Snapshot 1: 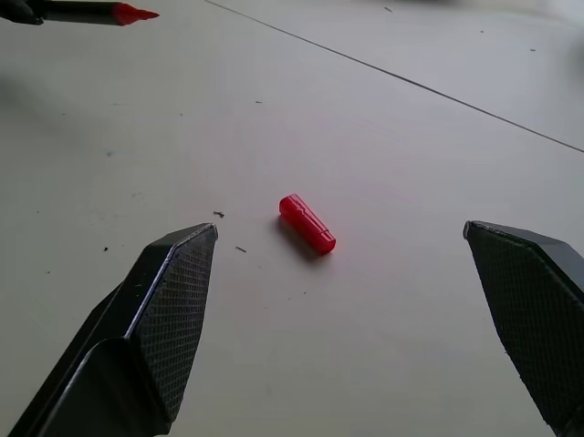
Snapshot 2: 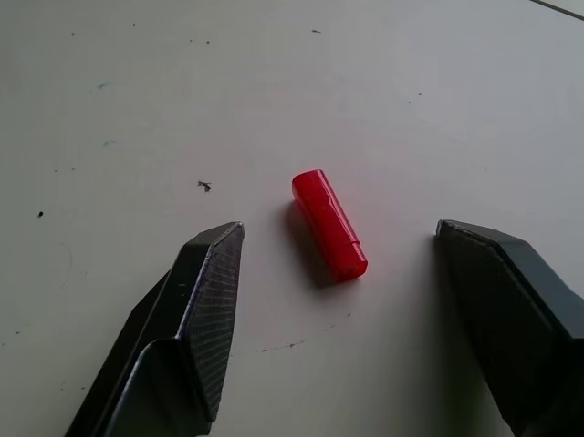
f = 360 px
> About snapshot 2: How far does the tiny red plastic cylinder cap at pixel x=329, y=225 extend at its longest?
Around 3.3cm
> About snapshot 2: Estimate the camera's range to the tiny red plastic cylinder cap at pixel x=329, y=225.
Around 9.7cm
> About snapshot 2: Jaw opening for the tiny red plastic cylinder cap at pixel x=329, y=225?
Around 1.0cm
